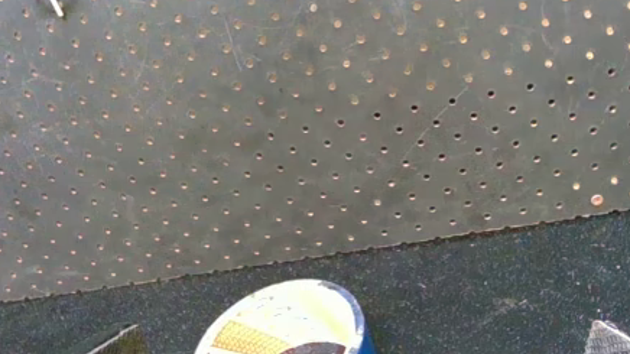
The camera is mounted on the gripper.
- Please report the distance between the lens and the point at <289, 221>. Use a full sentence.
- Looking through the camera, the point at <289, 221> is about 37.1 cm away.
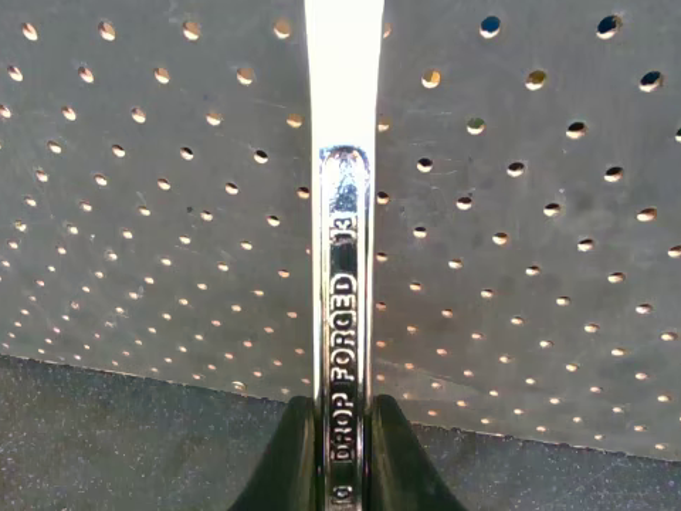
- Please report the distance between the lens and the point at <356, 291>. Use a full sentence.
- Looking through the camera, the point at <356, 291> is about 8.4 cm away.
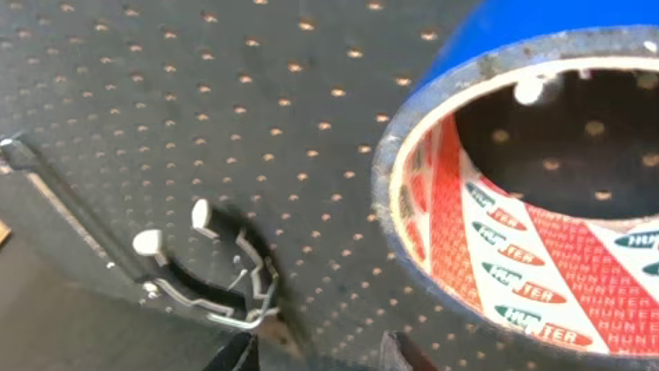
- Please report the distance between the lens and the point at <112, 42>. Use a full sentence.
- Looking through the camera, the point at <112, 42> is about 21.1 cm away.
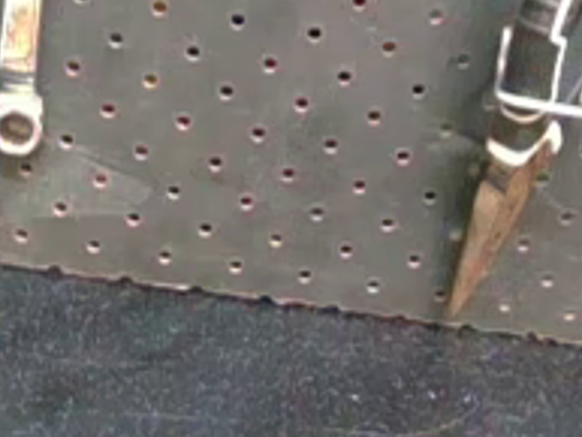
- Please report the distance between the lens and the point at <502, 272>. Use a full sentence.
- Looking through the camera, the point at <502, 272> is about 37.1 cm away.
